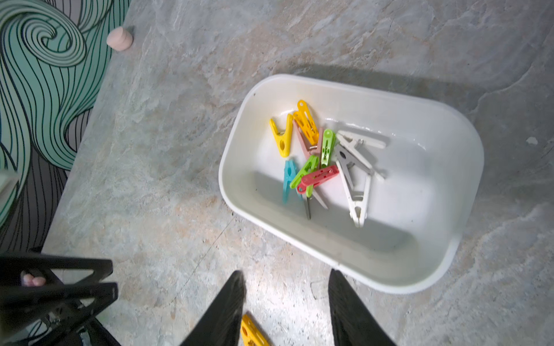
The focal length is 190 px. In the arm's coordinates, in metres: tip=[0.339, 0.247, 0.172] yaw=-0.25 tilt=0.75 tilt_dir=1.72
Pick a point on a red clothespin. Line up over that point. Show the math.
Red clothespin: at (316, 178)
Where the gripper would land: (317, 250)
Error right in the picture: about -0.005 m
Error up in the picture: about 0.073 m
Picture right, in the arm's axes = (cos(yaw), sin(yaw)) = (cos(-0.25), sin(-0.25)) = (0.969, -0.247)
Picture up, in the arm's axes = (-sin(yaw), cos(yaw)) = (0.247, 0.969)
Move = error right * picture right + error up * picture up = -0.005 * (0.969, -0.247) + 0.073 * (0.247, 0.969) = (0.013, 0.072) m
Goal = tip + move = (0.339, 0.247) + (0.013, 0.072) = (0.352, 0.319) m
Length of the move = sqrt(0.013^2 + 0.072^2) = 0.073 m
Lined up already (within 0.02 m)? 0.073 >= 0.02, so no
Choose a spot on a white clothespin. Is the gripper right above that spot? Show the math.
White clothespin: at (356, 206)
Where the gripper would land: (317, 250)
Error right in the picture: about 0.039 m
Error up in the picture: about 0.042 m
Picture right, in the arm's axes = (cos(yaw), sin(yaw)) = (cos(-0.25), sin(-0.25)) = (0.969, -0.247)
Picture up, in the arm's axes = (-sin(yaw), cos(yaw)) = (0.247, 0.969)
Move = error right * picture right + error up * picture up = 0.039 * (0.969, -0.247) + 0.042 * (0.247, 0.969) = (0.048, 0.031) m
Goal = tip + move = (0.339, 0.247) + (0.048, 0.031) = (0.387, 0.278) m
Length of the move = sqrt(0.048^2 + 0.031^2) = 0.057 m
Lined up (within 0.02 m)? 0.057 >= 0.02, so no
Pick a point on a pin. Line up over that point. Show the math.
Pin: at (303, 117)
Where the gripper would land: (317, 250)
Error right in the picture: about -0.021 m
Error up in the picture: about 0.152 m
Picture right, in the arm's axes = (cos(yaw), sin(yaw)) = (cos(-0.25), sin(-0.25)) = (0.969, -0.247)
Picture up, in the arm's axes = (-sin(yaw), cos(yaw)) = (0.247, 0.969)
Move = error right * picture right + error up * picture up = -0.021 * (0.969, -0.247) + 0.152 * (0.247, 0.969) = (0.017, 0.152) m
Goal = tip + move = (0.339, 0.247) + (0.017, 0.152) = (0.356, 0.399) m
Length of the move = sqrt(0.017^2 + 0.152^2) = 0.153 m
Lined up already (within 0.02 m)? 0.153 >= 0.02, so no
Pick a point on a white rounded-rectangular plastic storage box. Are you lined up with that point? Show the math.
White rounded-rectangular plastic storage box: at (397, 254)
Where the gripper would land: (317, 250)
Error right in the picture: about 0.077 m
Error up in the picture: about -0.008 m
Picture right, in the arm's axes = (cos(yaw), sin(yaw)) = (cos(-0.25), sin(-0.25)) = (0.969, -0.247)
Picture up, in the arm's axes = (-sin(yaw), cos(yaw)) = (0.247, 0.969)
Move = error right * picture right + error up * picture up = 0.077 * (0.969, -0.247) + (-0.008) * (0.247, 0.969) = (0.073, -0.027) m
Goal = tip + move = (0.339, 0.247) + (0.073, -0.027) = (0.412, 0.220) m
Length of the move = sqrt(0.073^2 + (-0.027)^2) = 0.078 m
Lined up (within 0.02 m)? 0.078 >= 0.02, so no
